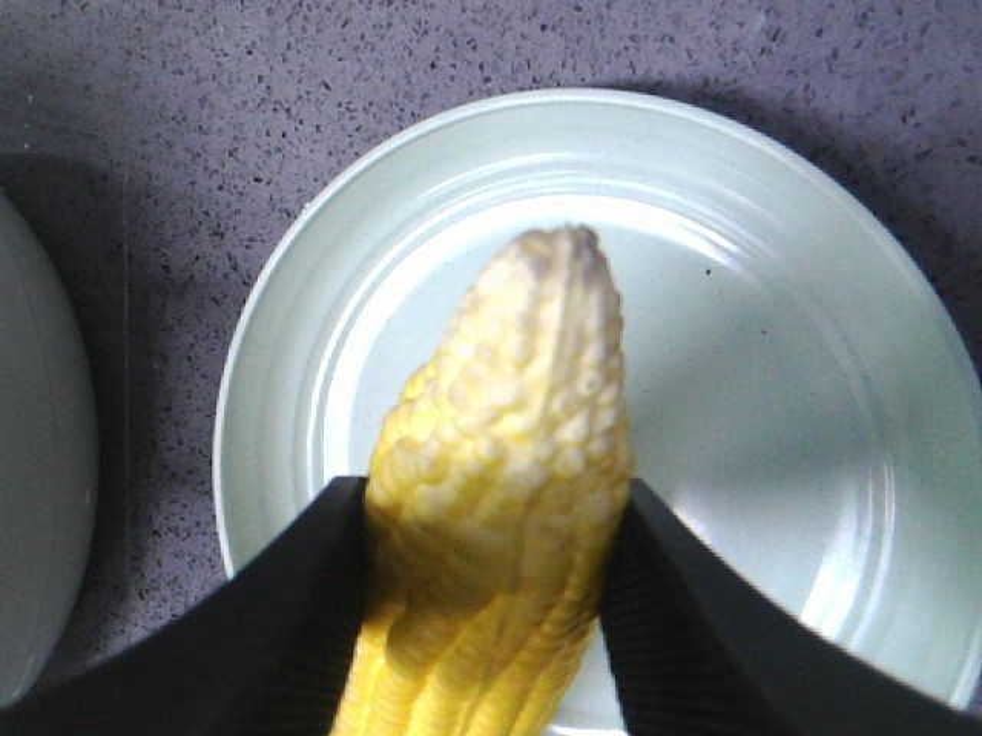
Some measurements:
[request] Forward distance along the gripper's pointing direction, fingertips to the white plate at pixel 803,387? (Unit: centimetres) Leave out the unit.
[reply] 6.1
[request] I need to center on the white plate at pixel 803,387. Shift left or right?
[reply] right
